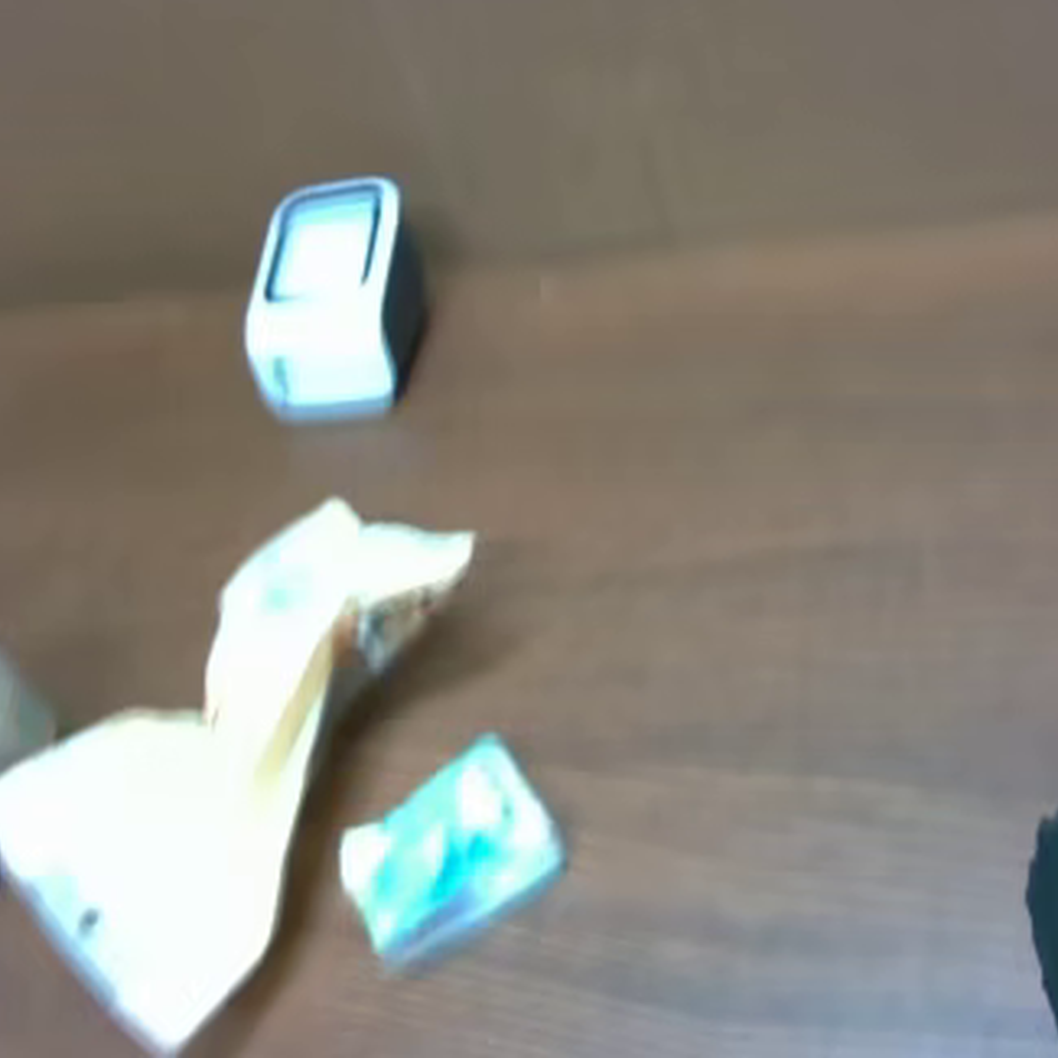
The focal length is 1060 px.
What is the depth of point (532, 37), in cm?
61.3
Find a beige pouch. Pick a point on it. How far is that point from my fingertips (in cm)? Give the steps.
Where the fingertips would meet: pixel (529, 855), depth: about 9.5 cm
Beige pouch: pixel (138, 815), depth: about 42.3 cm
Ahead = object depth - fingertip depth = 42.3 - 9.5 = 32.8 cm
Right of the fingertips: about -15.8 cm
Down from the fingertips: about 10.5 cm
Distance = sqrt(ahead^2 + right^2 + down^2) = sqrt(32.8^2 + (-15.8)^2 + 10.5^2) = 37.9 cm
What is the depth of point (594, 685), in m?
0.453
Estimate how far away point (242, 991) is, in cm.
39.5
